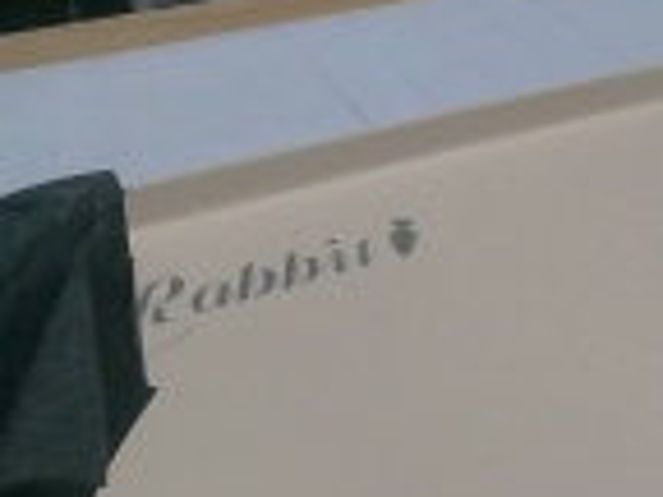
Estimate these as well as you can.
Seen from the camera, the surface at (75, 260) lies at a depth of 9.8 centimeters.
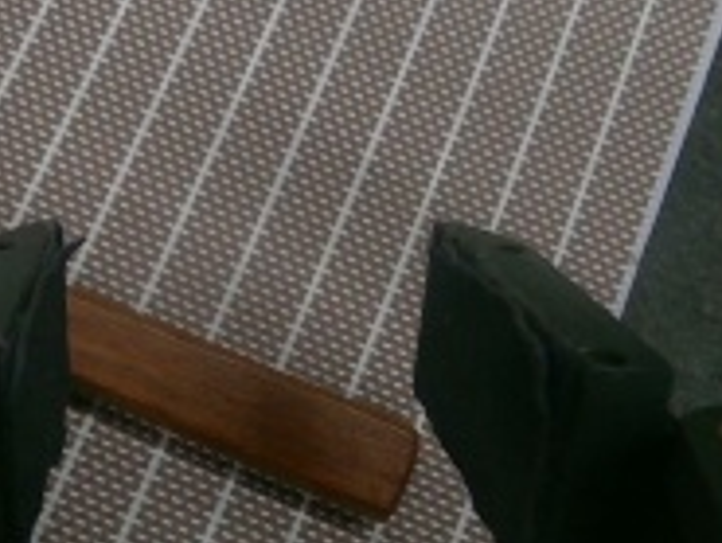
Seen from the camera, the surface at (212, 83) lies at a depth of 15.0 centimeters.
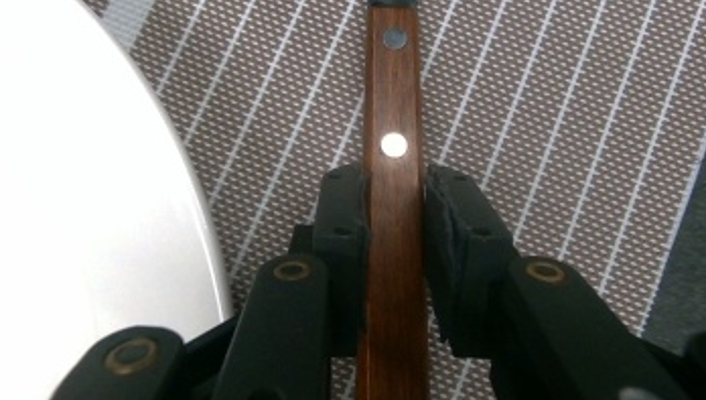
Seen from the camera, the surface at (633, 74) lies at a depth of 11.8 centimeters.
